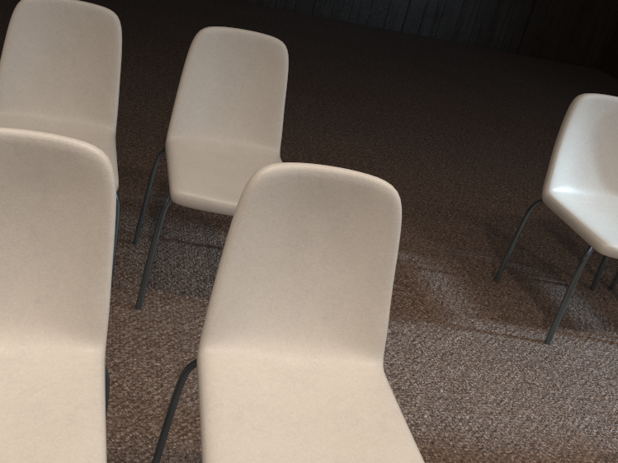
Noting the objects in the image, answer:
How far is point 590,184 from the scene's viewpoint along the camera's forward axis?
318cm

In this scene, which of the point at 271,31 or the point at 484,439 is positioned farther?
the point at 271,31

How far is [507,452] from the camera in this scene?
2376 millimetres

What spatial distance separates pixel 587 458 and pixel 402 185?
6.11 ft

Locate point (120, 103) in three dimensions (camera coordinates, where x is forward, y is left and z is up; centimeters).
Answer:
(406, 108, 73)

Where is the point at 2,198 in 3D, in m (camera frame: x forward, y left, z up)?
(1.43, 0.62, 0.06)

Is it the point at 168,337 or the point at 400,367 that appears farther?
the point at 400,367

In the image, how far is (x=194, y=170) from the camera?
2436mm

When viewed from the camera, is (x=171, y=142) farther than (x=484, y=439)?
Yes

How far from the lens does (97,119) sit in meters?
2.51

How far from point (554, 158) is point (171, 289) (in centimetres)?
165

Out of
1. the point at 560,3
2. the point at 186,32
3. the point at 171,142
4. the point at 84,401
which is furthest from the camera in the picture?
the point at 560,3

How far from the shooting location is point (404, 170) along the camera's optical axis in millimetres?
4234

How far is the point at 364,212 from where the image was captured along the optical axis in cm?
166

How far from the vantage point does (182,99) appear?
256cm

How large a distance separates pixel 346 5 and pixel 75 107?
5.78 metres

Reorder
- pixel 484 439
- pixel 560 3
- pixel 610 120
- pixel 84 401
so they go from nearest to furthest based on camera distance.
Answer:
pixel 84 401 → pixel 484 439 → pixel 610 120 → pixel 560 3

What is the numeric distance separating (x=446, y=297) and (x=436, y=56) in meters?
4.76

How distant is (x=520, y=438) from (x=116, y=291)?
139 centimetres

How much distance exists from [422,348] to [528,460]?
0.51 metres

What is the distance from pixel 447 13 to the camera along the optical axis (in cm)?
807

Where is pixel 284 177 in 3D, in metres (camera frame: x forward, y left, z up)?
(1.57, 0.05, 0.12)

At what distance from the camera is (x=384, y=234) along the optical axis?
168 centimetres
